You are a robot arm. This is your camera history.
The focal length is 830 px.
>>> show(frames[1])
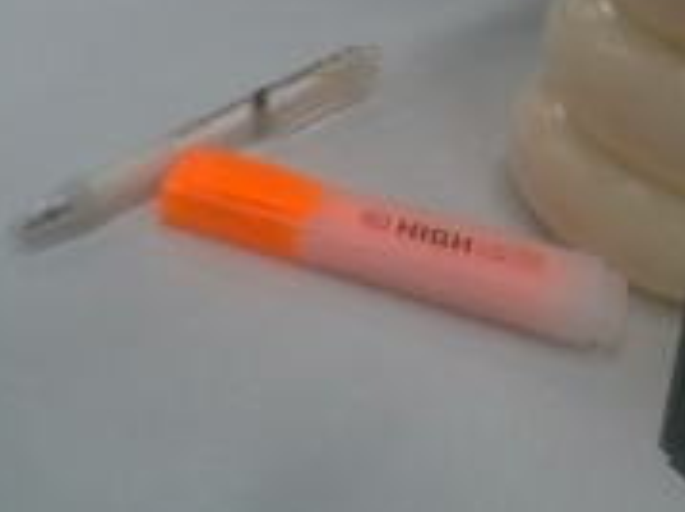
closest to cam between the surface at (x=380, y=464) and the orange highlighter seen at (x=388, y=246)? the surface at (x=380, y=464)
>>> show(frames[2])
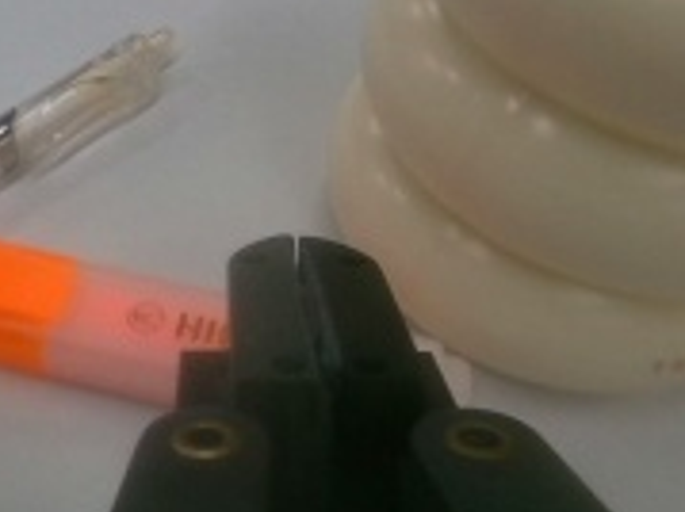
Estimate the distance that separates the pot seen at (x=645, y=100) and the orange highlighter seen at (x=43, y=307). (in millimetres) around 108 mm
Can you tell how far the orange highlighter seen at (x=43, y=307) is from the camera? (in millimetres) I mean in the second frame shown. around 153 mm
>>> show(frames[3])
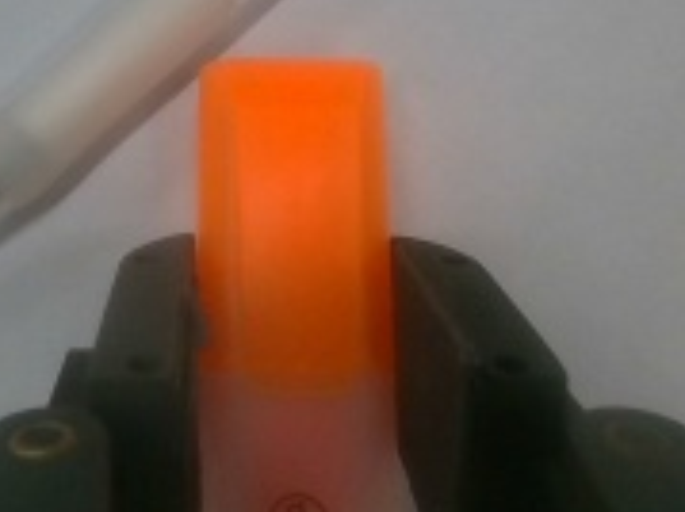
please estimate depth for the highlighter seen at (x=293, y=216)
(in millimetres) around 88 mm
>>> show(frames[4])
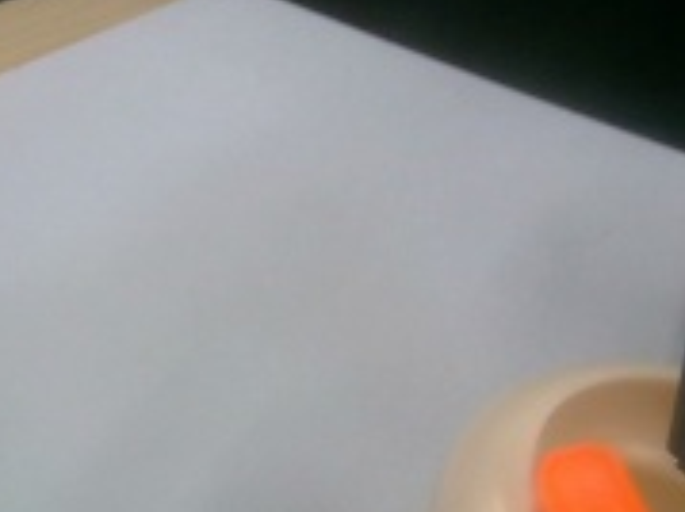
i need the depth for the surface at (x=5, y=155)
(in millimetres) around 361 mm
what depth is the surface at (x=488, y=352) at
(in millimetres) around 334 mm
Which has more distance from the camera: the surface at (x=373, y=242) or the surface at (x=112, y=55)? the surface at (x=112, y=55)
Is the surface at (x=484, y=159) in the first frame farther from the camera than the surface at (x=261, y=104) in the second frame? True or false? true
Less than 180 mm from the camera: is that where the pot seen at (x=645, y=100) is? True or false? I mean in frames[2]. true
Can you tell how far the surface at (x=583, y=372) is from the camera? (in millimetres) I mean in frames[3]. around 120 mm
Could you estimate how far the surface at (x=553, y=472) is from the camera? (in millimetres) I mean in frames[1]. around 192 mm
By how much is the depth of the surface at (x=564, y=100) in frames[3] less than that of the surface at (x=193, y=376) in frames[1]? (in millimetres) 66 mm
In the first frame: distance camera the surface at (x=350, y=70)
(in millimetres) around 282 mm
